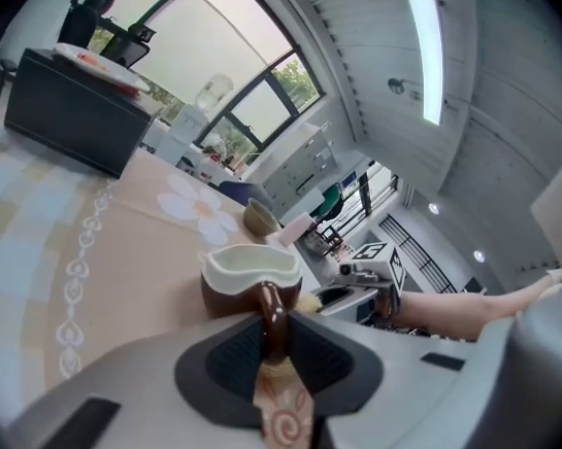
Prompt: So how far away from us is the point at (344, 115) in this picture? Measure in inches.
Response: 96.3 in.

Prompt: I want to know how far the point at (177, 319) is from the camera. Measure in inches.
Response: 4.3 in.

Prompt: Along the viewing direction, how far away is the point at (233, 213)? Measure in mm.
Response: 374 mm.

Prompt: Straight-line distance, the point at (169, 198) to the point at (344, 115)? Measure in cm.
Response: 325.8 cm.

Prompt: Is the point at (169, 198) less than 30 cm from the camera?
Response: Yes.

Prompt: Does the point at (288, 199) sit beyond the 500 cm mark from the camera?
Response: No.

